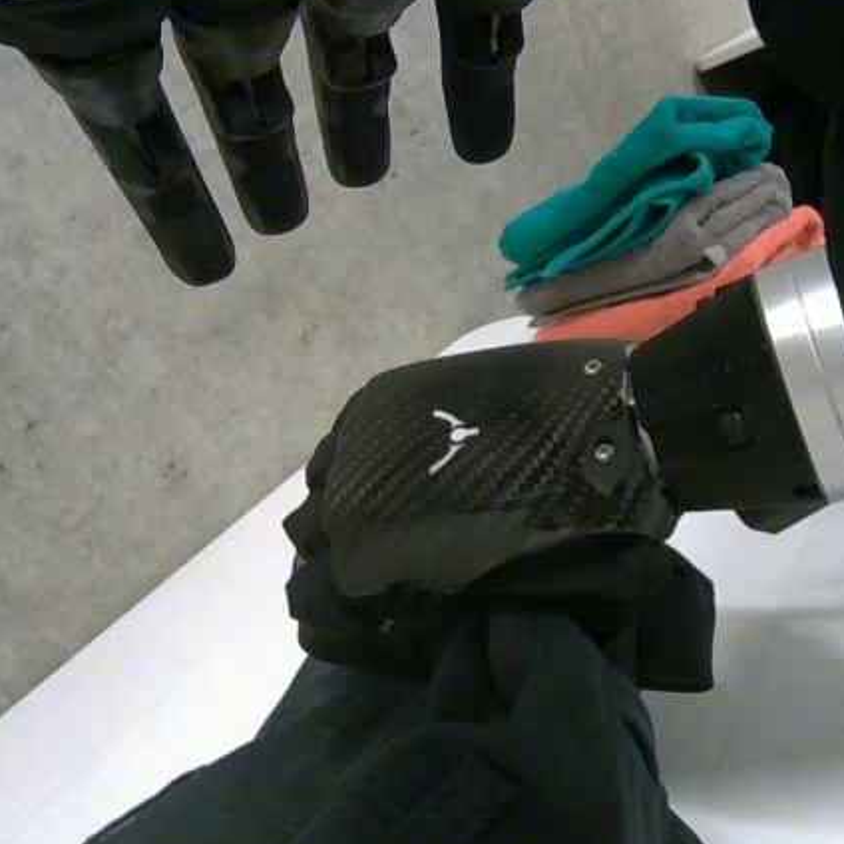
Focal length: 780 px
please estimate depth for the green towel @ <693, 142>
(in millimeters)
546

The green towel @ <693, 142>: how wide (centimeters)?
6.8

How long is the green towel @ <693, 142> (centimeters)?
23.1

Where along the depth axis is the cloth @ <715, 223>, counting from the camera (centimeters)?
57.6

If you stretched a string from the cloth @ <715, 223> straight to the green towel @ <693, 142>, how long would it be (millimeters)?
61

